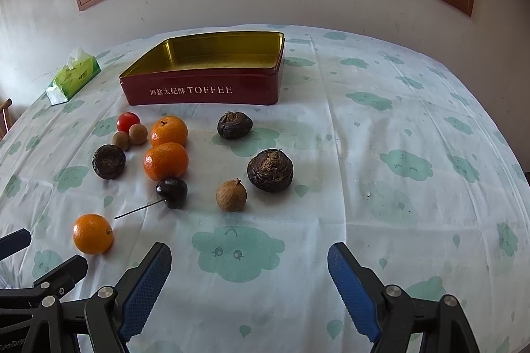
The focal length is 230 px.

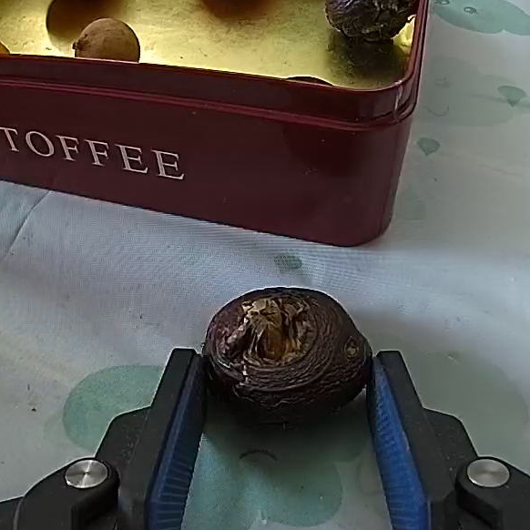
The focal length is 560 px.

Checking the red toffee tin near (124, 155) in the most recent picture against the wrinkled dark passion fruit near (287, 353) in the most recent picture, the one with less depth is the wrinkled dark passion fruit.
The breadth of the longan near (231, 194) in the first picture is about 25 millimetres.
